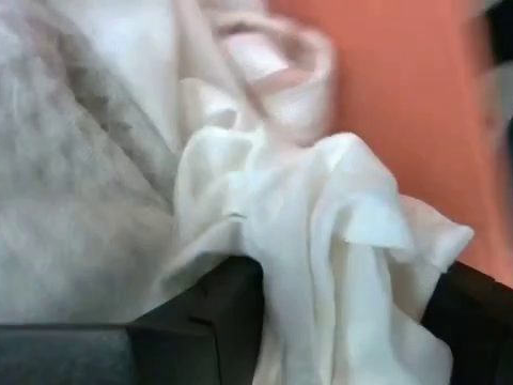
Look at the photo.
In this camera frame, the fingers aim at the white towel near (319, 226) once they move up.
